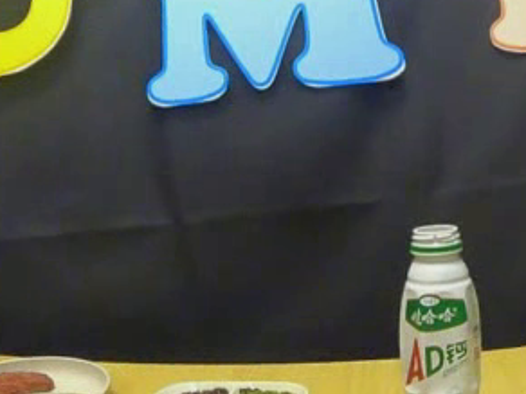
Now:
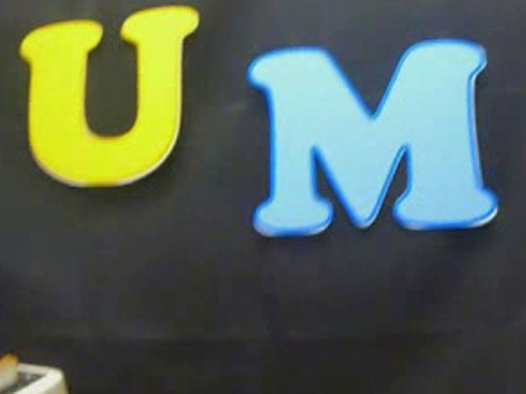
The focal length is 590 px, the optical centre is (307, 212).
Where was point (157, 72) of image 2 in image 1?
out of view
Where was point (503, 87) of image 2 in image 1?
out of view
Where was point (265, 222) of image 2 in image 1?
[159, 93]
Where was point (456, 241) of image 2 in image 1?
[365, 101]
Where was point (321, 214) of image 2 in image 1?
[216, 81]
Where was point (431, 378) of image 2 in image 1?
[354, 258]
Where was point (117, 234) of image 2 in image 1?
[12, 127]
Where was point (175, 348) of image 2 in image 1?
[73, 244]
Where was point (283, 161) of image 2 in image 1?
[175, 31]
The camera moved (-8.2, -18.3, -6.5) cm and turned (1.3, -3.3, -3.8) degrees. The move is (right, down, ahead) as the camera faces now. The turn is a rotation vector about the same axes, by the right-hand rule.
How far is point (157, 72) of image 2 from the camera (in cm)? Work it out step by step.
Match in image 1: out of view, so can't triangulate
Estimated depth ≈ 83.1 cm
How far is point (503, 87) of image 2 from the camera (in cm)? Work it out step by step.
Match in image 1: out of view, so can't triangulate
Estimated depth ≈ 78.6 cm
